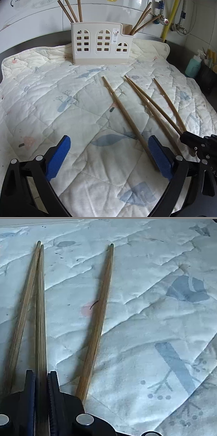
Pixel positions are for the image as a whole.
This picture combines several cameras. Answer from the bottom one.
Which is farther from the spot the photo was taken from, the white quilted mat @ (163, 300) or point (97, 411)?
white quilted mat @ (163, 300)
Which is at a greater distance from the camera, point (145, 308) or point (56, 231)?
point (56, 231)
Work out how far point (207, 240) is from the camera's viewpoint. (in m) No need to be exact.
0.29
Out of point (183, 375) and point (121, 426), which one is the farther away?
point (183, 375)
